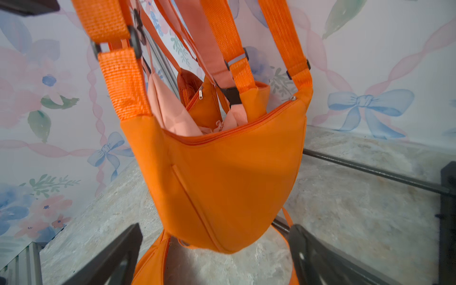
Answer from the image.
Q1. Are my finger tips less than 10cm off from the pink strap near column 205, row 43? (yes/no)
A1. No.

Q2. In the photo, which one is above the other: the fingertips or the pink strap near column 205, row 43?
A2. The pink strap near column 205, row 43.

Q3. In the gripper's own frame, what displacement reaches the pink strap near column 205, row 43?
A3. Left 2.3cm, then up 10.7cm, then forward 22.8cm.

